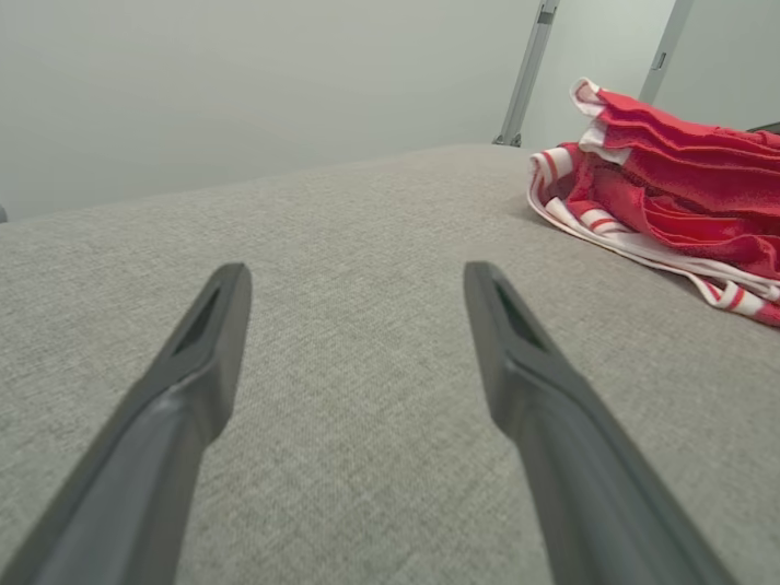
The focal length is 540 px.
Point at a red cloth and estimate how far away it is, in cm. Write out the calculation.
Position in the image: (755, 203)
Edges: (715, 258), (746, 132)
Size in the image = √((746 − 715)² + (258 − 132)²) = 130 px
Actual size ≈ 6.6 cm
Distance = focal length × actual size ÷ size in the image = 540 × 6.6 ÷ 130 = 27.4 cm
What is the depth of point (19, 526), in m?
0.107
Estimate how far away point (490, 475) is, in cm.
13.9
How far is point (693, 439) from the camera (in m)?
0.166
